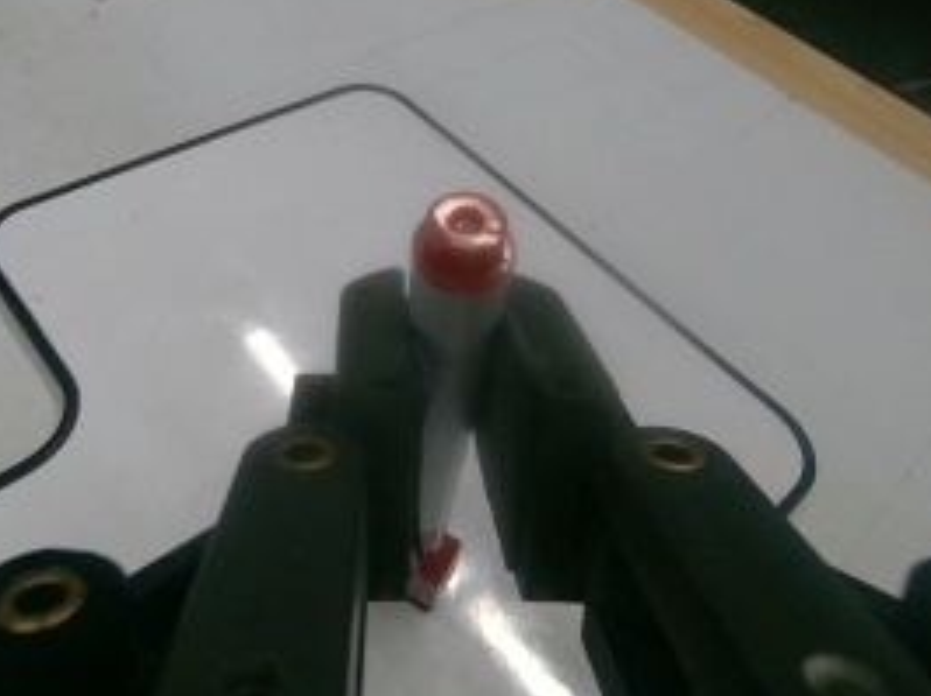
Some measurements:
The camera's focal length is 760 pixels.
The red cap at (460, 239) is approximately 1.1 centimetres in width.
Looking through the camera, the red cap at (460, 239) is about 8.5 centimetres away.
